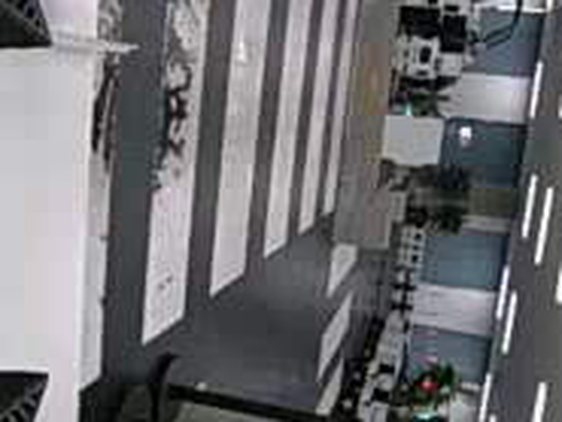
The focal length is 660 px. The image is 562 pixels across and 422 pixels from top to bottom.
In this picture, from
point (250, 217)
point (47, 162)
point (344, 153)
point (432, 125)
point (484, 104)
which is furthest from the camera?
point (484, 104)

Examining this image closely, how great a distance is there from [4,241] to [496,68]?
13786 millimetres

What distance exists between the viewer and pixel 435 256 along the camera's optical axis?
46.765 ft

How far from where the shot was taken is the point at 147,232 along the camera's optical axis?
2.521m

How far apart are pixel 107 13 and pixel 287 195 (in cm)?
271.4

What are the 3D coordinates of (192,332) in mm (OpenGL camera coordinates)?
(-423, -586, -3178)

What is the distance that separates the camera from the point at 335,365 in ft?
27.740

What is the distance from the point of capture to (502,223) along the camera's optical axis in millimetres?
13772

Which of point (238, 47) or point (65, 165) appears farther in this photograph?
point (238, 47)

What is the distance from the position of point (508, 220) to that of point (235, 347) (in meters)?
11.045

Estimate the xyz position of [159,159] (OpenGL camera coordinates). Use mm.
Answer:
(-468, 200, -2547)

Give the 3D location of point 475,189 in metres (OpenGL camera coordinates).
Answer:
(4.078, 0.448, -13.825)

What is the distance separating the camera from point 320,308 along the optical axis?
6.626 metres

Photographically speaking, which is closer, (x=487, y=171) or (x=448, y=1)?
(x=448, y=1)

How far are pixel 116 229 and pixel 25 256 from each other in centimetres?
176.1

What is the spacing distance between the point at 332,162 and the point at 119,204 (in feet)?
12.946

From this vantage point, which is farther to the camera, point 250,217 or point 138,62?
point 250,217

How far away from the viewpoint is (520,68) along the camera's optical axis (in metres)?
13.046

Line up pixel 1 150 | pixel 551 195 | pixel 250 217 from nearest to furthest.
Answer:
1. pixel 1 150
2. pixel 250 217
3. pixel 551 195

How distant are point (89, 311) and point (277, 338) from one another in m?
2.954

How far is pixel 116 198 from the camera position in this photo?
2257 mm

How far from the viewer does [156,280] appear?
2669mm

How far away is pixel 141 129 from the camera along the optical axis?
93.04 inches
